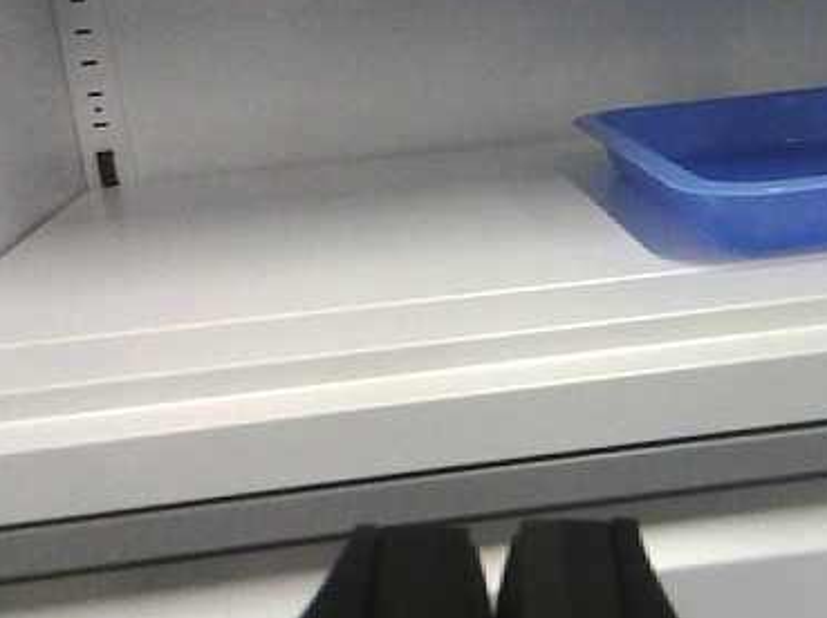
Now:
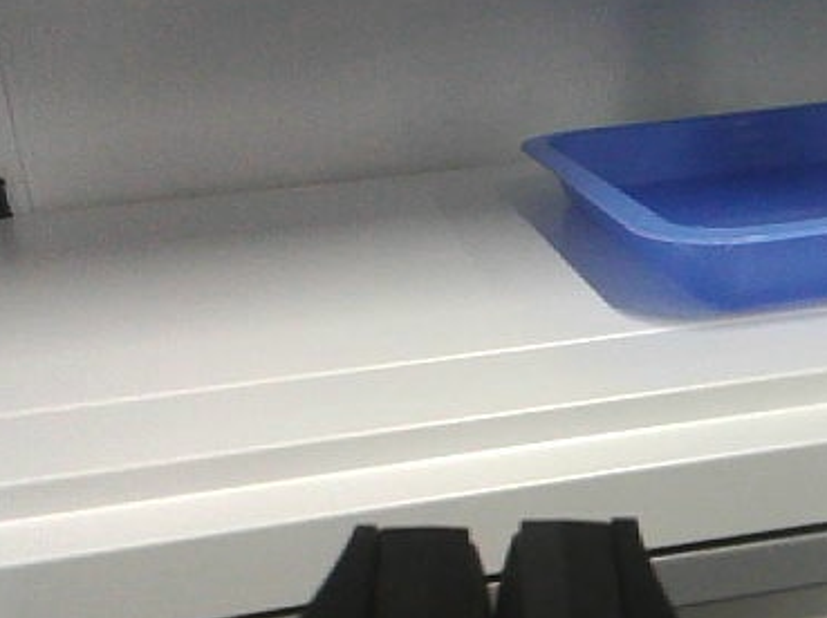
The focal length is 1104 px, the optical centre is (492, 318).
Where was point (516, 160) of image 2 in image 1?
[570, 136]
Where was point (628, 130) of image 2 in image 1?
[672, 108]
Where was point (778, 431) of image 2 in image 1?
[783, 344]
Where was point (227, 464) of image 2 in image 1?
[335, 363]
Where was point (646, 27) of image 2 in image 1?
[691, 15]
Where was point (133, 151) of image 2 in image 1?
[226, 127]
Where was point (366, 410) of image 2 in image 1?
[444, 328]
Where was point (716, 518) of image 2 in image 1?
[730, 412]
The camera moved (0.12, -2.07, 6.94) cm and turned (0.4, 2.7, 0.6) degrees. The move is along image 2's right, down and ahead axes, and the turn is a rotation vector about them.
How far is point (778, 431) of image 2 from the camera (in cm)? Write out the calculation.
Match in image 1: (783, 344)
Lens distortion: small
Corrected for the turn = (783, 344) rotated by (-0.4, -2.7, -0.6) degrees = (728, 349)
Shift in y = 349 - 431 = -82 px
Pixels from centre = 349 - 318 = 31 px
Depth = (focal length * move down - pixels from centre * move ahead) / shift = (1104 * (-2.07) - 31 * 6.94) / (-82) = (-2285.28 - 215.14) / (-82) = -2500.42 / (-82) = 30.5 cm
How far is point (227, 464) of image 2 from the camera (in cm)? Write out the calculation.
Match in image 1: (335, 363)
Lens distortion: small
Corrected for the turn = (335, 363) rotated by (-0.4, -2.7, -0.6) degrees = (282, 373)
Shift in y = 373 - 464 = -91 px
Pixels from centre = 373 - 318 = 55 px
Depth = (focal length * move down - pixels from centre * move ahead) / shift = (1104 * (-2.07) - 55 * 6.94) / (-91) = (-2285.28 - 381.7) / (-91) = -2666.98 / (-91) = 29.3 cm
